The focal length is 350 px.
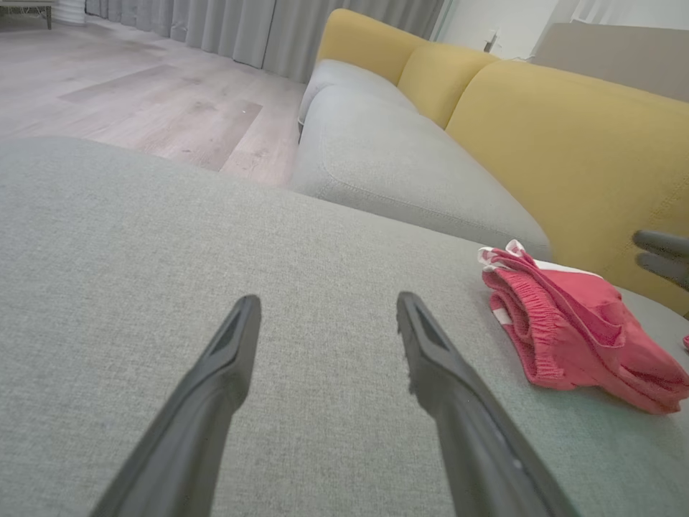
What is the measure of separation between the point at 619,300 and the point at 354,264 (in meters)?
0.253

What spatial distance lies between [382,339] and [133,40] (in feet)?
11.426

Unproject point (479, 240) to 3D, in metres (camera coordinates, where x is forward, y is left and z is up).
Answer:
(0.736, -0.276, 0.037)

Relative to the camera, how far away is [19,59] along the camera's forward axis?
1.595 metres

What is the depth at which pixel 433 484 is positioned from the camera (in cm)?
19.4

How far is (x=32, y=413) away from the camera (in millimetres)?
154

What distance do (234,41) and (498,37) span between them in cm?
245.6

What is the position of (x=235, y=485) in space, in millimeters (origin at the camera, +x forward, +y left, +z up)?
(161, 53, -110)

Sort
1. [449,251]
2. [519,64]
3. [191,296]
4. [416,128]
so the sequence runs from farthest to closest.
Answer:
[519,64]
[416,128]
[449,251]
[191,296]

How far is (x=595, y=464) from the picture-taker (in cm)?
24.1

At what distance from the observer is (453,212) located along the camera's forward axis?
71.7cm

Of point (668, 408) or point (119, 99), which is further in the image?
point (119, 99)

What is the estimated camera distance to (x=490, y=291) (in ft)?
1.246

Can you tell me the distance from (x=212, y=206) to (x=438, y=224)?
48.1 cm

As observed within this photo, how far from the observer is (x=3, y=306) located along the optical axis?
0.621 ft

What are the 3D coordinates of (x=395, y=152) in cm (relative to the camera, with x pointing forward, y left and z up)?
(83.7, -11.9, 24.7)

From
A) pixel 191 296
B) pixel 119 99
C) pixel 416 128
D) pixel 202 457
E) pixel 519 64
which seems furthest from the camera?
pixel 119 99

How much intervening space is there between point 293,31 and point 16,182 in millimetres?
3731

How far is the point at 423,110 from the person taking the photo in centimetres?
196.0

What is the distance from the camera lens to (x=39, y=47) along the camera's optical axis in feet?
6.051

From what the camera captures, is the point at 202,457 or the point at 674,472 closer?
the point at 202,457

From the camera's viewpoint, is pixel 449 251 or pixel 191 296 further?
pixel 449 251

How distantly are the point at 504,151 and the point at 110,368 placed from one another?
1233mm
